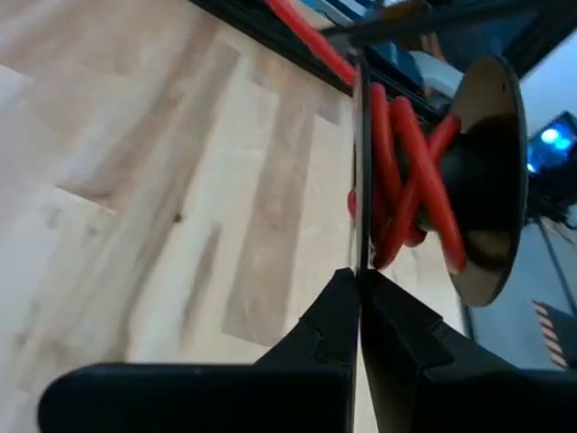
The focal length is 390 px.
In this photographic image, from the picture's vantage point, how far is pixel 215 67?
0.41 m

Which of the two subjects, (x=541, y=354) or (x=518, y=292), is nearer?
(x=541, y=354)

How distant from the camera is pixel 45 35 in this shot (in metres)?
0.32

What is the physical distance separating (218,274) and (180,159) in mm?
101

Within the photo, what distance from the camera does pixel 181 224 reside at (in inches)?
11.07

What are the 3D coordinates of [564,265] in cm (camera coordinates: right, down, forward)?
(176.5, 31.0, 239.1)

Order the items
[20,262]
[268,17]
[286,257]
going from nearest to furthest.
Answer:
[20,262]
[286,257]
[268,17]

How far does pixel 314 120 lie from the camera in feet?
1.44

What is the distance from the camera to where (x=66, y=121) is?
0.28 metres

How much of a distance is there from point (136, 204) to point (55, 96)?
10.3 cm

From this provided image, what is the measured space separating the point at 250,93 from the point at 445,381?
0.40 meters

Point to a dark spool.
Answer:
[487, 180]

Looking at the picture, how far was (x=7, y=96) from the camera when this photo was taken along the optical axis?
274mm

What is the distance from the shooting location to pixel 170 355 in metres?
0.23

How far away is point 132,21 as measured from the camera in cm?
38.4

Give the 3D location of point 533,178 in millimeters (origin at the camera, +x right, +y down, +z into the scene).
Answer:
(408, -63, 626)

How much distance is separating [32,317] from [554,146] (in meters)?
3.00

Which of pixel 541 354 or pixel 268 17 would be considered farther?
pixel 541 354
